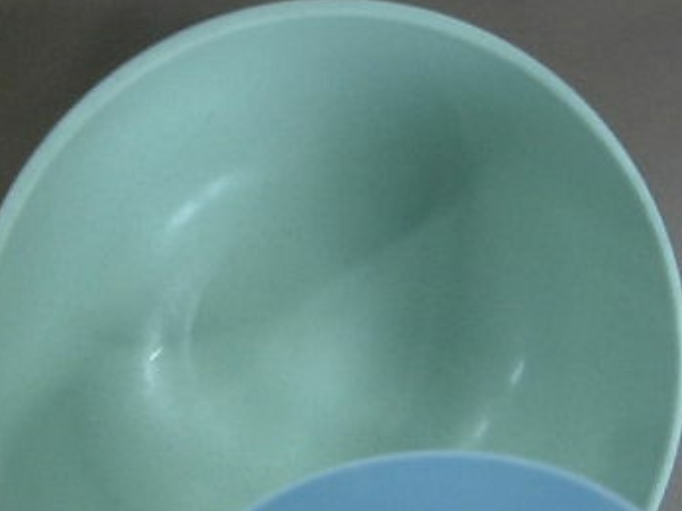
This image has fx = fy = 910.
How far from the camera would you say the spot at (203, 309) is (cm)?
Approximately 21.7 cm.

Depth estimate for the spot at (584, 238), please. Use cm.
Approximately 21.5 cm.

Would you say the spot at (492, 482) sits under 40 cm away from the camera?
Yes.

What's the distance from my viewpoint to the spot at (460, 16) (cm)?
Approximately 23.3 cm.

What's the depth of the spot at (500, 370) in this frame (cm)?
Approximately 22.9 cm.

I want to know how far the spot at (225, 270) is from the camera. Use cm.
Approximately 21.8 cm.

